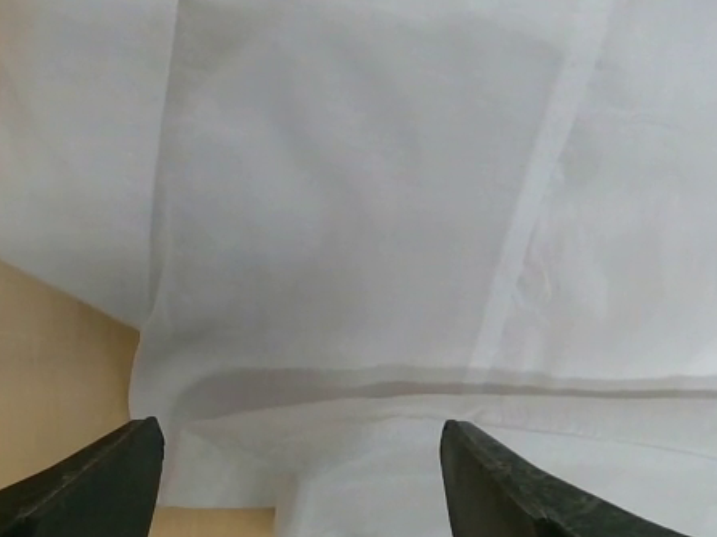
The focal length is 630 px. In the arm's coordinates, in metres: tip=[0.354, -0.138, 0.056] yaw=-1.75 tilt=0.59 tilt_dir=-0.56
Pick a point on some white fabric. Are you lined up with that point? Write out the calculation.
White fabric: pixel (368, 195)
Spot straight below the gripper: (270, 372)
Offset right in the picture: about 0.026 m
Offset up in the picture: about 0.051 m
Picture right, in the arm's axes = (cos(yaw), sin(yaw)) = (cos(-1.75), sin(-1.75)) = (-0.178, -0.984)
Picture up, in the arm's axes = (-sin(yaw), cos(yaw)) = (0.984, -0.178)
Move = offset right * picture right + offset up * picture up = 0.026 * (-0.178, -0.984) + 0.051 * (0.984, -0.178) = (0.046, -0.035) m
Goal = tip + move = (0.354, -0.138) + (0.046, -0.035) = (0.400, -0.173) m
Distance to move = sqrt(0.046^2 + (-0.035)^2) = 0.058 m
Lined up (within 0.02 m)? 0.058 >= 0.02, so no
